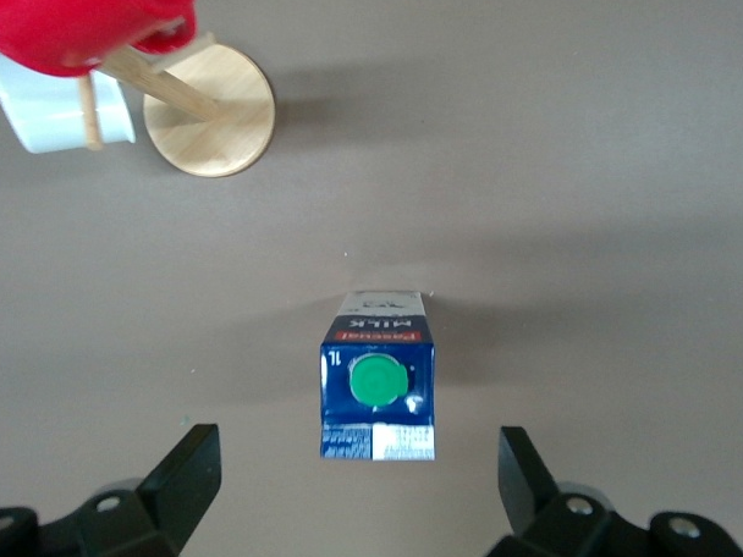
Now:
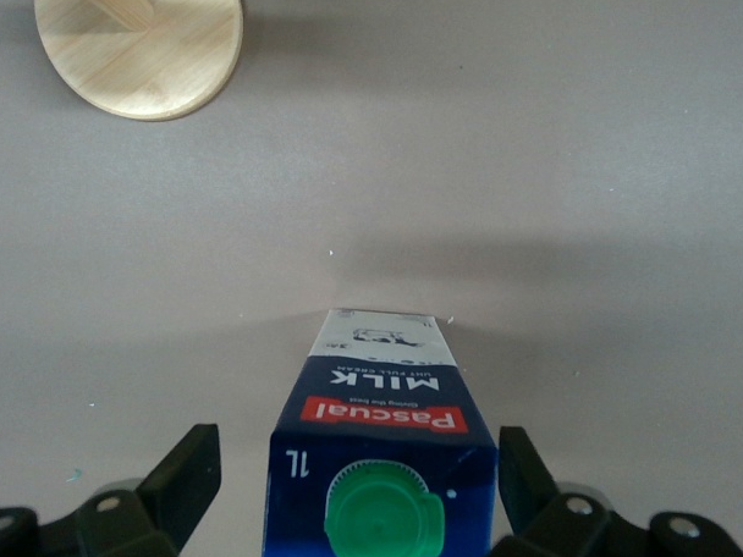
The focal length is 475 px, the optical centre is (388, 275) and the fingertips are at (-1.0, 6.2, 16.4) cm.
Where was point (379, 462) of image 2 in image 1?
[375, 354]
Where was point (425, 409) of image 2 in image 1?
[401, 333]
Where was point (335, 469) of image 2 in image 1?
[353, 359]
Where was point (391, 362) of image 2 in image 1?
[385, 315]
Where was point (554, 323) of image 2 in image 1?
[505, 291]
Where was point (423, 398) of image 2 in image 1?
[400, 329]
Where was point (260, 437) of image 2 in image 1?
[308, 386]
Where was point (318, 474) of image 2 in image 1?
[345, 362]
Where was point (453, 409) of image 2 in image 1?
[416, 332]
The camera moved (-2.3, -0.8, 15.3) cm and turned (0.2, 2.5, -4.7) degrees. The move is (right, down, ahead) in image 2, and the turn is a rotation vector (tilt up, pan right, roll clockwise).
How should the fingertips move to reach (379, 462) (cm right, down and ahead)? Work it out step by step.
Match in image 1: (375, 354)
Lens distortion: small
With the camera's turn undone = (375, 354) rotated by (-0.2, -2.5, 4.7) degrees = (348, 354)
Shift in y = 354 - 462 = -108 px
Pixels from centre = 354 - 275 = 79 px
Depth = (focal length * move down - pixels from centre * move ahead) / shift = (475 * (-0.8) - 79 * 15.3) / (-108) = (-380 - 1208.7) / (-108) = -1588.7 / (-108) = 14.7 cm
Right of the camera = (x - centre x) * depth / focal length = (379 - 388) * 14.7 / 475 = -0.3 cm
Down from the camera = (y - centre y) * depth / focal length = (462 - 275) * 14.7 / 475 = 5.8 cm
Offset = (right, down, depth) - fingertips = (-0.3, 5.8, 14.7) - (-1.0, 6.2, 16.4) = (0.7, -0.4, -1.7) cm
Between the fingers? yes
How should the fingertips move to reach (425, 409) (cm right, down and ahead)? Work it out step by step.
Match in image 1: (401, 333)
Lens distortion: small
With the camera's turn undone = (401, 333) rotated by (-0.2, -2.5, 4.7) degrees = (375, 335)
Shift in y = 335 - 409 = -74 px
Pixels from centre = 335 - 275 = 60 px
Depth = (focal length * move down - pixels from centre * move ahead) / shift = (475 * (-0.8) - 60 * 15.3) / (-74) = (-380 - 918) / (-74) = -1298 / (-74) = 17.5 cm
Right of the camera = (x - centre x) * depth / focal length = (425 - 388) * 17.5 / 475 = 1.4 cm
Down from the camera = (y - centre y) * depth / focal length = (409 - 275) * 17.5 / 475 = 4.9 cm
Offset = (right, down, depth) - fingertips = (1.4, 4.9, 17.5) - (-1.0, 6.2, 16.4) = (2.4, -1.3, 1.1) cm
Between the fingers? maybe
